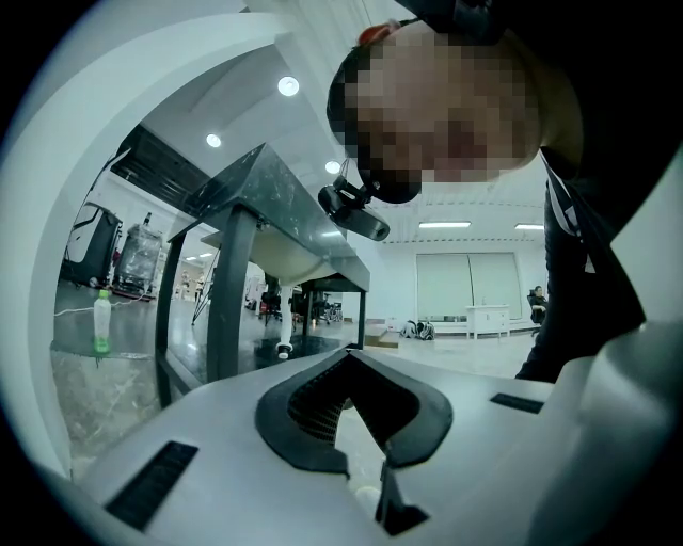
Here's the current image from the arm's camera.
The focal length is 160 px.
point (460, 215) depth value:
3629 millimeters
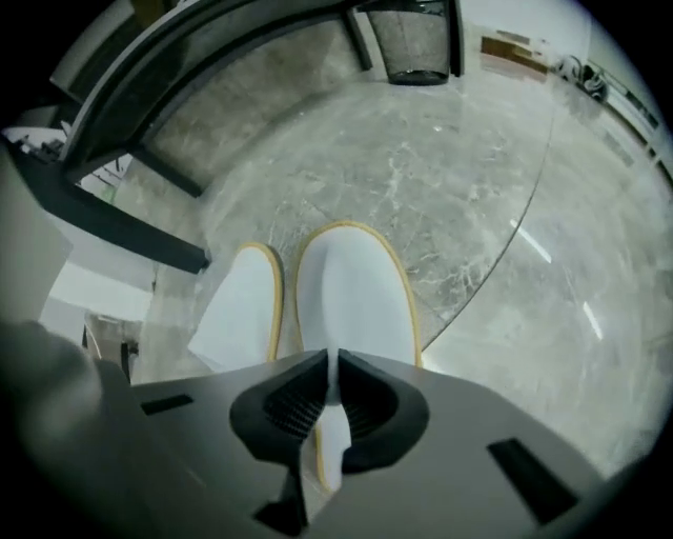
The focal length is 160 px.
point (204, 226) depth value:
340 millimeters
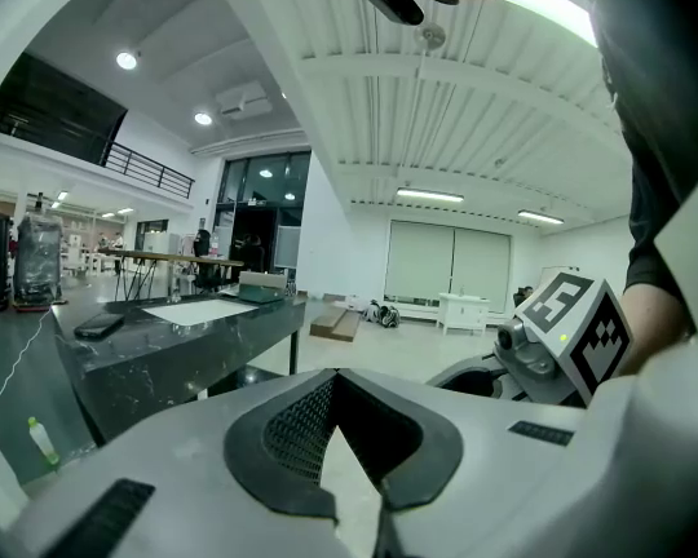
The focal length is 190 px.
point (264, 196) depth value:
6029 millimeters
